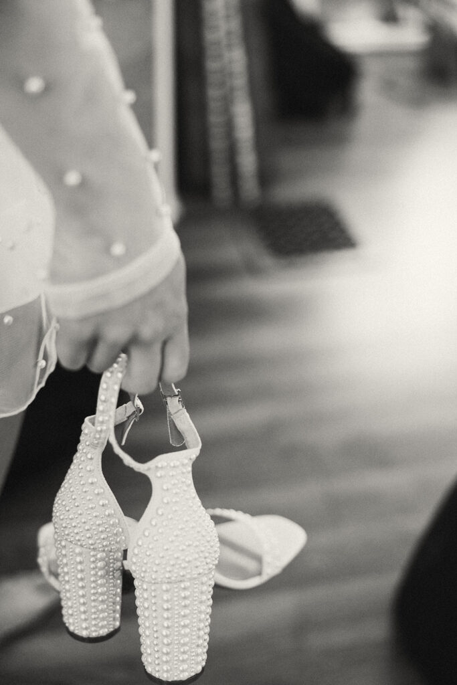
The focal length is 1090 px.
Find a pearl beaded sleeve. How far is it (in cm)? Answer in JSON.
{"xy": [116, 281], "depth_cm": 77.2}
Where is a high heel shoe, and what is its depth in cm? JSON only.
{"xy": [173, 557], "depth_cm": 87.6}
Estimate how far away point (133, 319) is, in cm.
77.6
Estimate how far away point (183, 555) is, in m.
0.879
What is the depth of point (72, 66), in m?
0.737
